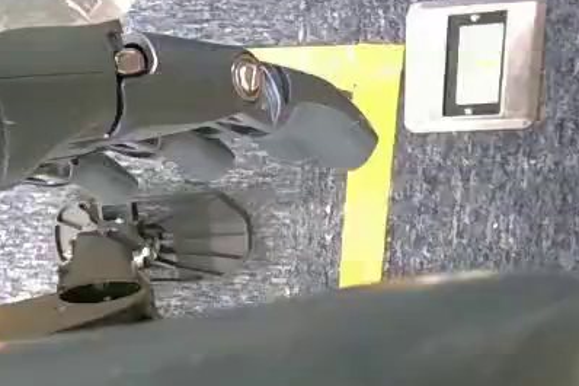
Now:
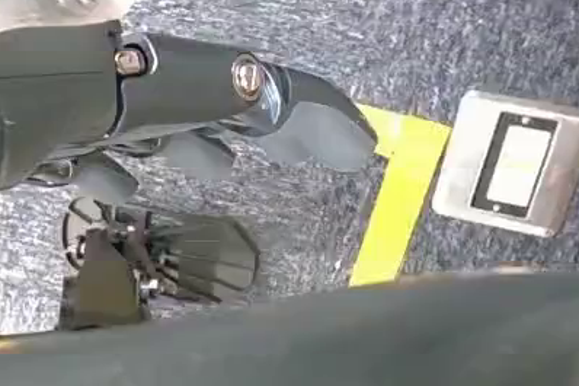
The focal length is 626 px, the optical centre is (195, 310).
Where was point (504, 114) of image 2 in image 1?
[452, 17]
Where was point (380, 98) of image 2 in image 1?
[328, 35]
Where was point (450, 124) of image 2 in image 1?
[402, 41]
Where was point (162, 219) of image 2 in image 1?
[149, 208]
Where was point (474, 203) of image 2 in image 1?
[446, 112]
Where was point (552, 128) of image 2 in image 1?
[503, 19]
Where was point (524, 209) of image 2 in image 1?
[496, 105]
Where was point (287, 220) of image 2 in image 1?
[269, 178]
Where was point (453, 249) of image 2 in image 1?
[437, 164]
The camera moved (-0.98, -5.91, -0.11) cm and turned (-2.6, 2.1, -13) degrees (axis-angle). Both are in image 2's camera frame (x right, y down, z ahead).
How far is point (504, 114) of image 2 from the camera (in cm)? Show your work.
In image 1: (452, 17)
Lens distortion: small
Corrected for the turn = (452, 17) rotated by (2.6, -2.1, 13) degrees = (493, 51)
Shift in y = 51 - 114 = -63 px
Pixels from centre = 51 - 310 = -259 px
Depth = (focal length * move down - pixels from centre * move ahead) / shift = (626 * (-5.91) - (-259) * (-0.11)) / (-63) = (-3699.66 - 28.49) / (-63) = -3728.15 / (-63) = 59.2 cm
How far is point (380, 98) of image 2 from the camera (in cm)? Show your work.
In image 1: (328, 35)
Lens distortion: small
Corrected for the turn = (328, 35) rotated by (2.6, -2.1, 13) degrees = (369, 38)
Shift in y = 38 - 98 = -60 px
Pixels from centre = 38 - 310 = -272 px
Depth = (focal length * move down - pixels from centre * move ahead) / shift = (626 * (-5.91) - (-272) * (-0.11)) / (-60) = (-3699.66 - 29.92) / (-60) = -3729.58 / (-60) = 62.2 cm
